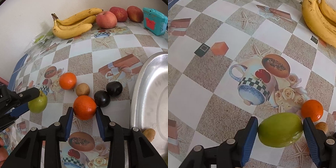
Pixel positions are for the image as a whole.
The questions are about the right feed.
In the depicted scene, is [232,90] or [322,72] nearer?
[232,90]

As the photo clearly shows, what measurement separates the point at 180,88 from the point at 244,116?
110 millimetres

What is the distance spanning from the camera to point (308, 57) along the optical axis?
210 mm

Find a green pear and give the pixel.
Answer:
(280, 129)

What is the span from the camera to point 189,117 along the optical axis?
14.8cm

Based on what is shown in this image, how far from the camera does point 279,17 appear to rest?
235mm

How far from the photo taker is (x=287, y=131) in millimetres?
100

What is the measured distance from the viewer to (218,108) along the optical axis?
16.0 centimetres

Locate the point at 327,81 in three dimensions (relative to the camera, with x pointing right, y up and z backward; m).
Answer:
(0.152, 0.007, -0.201)

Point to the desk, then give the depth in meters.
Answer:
(188, 87), 0.161 meters

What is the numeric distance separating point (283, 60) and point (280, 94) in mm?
62

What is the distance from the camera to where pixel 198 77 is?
169 millimetres

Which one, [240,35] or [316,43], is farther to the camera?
[316,43]

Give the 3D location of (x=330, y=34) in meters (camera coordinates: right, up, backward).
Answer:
(0.180, 0.124, -0.215)

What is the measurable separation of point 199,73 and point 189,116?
6.6 cm

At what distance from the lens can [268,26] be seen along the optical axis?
21.8 cm

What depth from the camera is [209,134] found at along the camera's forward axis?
0.146m

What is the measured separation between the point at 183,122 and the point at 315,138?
16.8cm

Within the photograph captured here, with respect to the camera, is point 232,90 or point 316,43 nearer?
point 232,90
